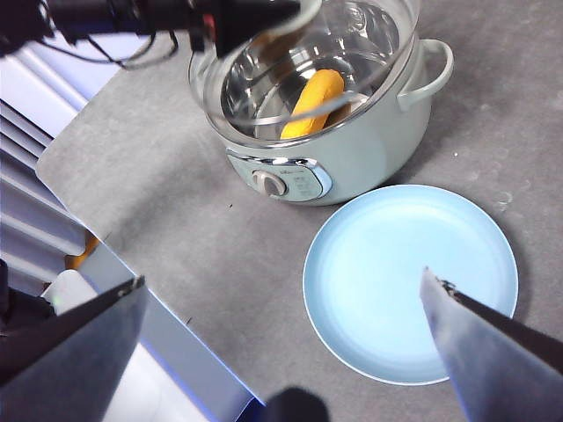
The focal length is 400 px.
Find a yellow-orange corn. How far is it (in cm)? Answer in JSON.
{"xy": [311, 101], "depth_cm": 45.4}
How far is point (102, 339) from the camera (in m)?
0.101
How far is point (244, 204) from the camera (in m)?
0.536
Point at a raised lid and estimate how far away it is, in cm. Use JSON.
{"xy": [369, 34], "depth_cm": 46.3}
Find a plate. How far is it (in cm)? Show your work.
Pixel: (405, 273)
Opposite edges: (331, 352), (480, 209)
Size in the image = √((480 - 331)² + (352 - 209)²) = 207 px
True size ≈ 20.0 cm
Distance = focal length · true size / size in the image = 400 · 20.0 / 207 = 38.6 cm
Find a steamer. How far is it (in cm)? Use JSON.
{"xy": [369, 149], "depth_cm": 39.3}
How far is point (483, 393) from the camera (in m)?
0.100
